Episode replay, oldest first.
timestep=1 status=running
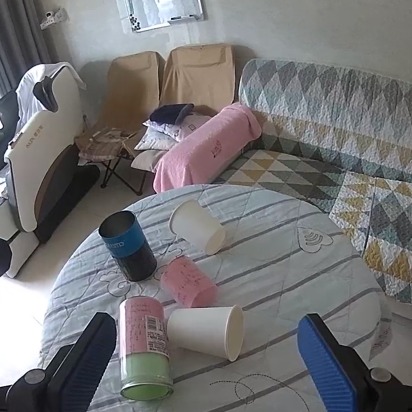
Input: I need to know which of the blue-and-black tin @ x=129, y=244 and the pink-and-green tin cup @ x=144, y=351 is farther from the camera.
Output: The blue-and-black tin.
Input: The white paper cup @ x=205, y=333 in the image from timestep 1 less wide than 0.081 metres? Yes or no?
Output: Yes.
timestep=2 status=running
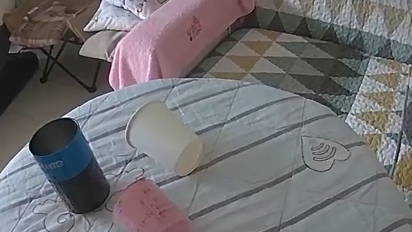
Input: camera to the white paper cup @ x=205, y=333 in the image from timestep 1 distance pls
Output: 0.343 metres.
